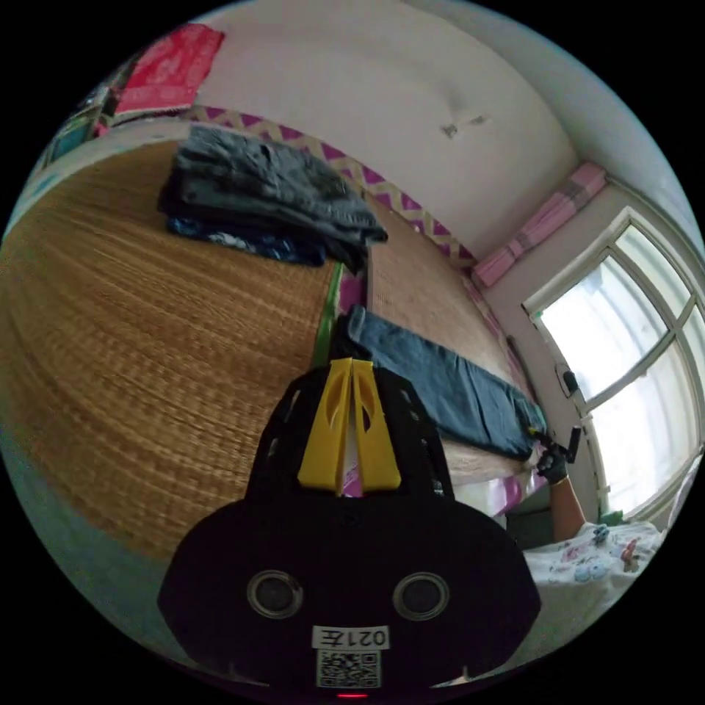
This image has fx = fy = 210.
Give me the difference in range between the spot at (437,291) and the spot at (435,449), the first being farther. A rough figure will do. Answer: approx. 73 centimeters
Do you think the spot at (217,241) or the spot at (264,395) is closer to the camera? Answer: the spot at (264,395)
the depth at the spot at (347,280)? A rough figure will do. Answer: approx. 43 centimeters
